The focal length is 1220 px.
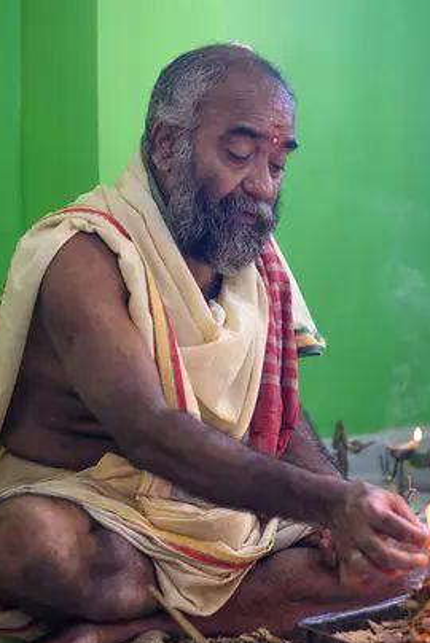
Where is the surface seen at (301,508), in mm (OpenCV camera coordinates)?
(188, 406, 2651)

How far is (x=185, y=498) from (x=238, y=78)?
1.23 metres

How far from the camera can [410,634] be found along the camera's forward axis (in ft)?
8.96

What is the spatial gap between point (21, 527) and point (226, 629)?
69 cm

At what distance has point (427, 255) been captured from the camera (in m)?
6.20

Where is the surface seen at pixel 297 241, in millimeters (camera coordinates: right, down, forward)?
(381, -374, 5636)

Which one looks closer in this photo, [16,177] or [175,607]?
[175,607]

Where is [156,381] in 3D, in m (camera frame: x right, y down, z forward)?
(-0.14, 0.15, 3.03)

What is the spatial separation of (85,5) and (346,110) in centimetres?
171

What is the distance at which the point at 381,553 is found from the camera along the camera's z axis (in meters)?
2.52

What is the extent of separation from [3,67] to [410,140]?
227cm

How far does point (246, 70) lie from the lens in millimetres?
3574

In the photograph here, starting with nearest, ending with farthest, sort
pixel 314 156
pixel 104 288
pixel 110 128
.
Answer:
pixel 104 288 → pixel 110 128 → pixel 314 156

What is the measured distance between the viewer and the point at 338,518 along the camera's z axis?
8.48 feet

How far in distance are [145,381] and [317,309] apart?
2.84 meters

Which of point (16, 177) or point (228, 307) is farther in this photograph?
point (16, 177)

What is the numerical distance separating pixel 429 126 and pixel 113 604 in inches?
145

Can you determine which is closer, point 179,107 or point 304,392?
point 179,107

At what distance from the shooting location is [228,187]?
3.52m

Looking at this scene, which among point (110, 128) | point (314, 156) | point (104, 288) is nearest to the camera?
point (104, 288)

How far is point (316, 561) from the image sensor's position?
3.44m

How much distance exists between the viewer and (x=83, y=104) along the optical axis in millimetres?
4530

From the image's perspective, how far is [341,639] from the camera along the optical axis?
110 inches
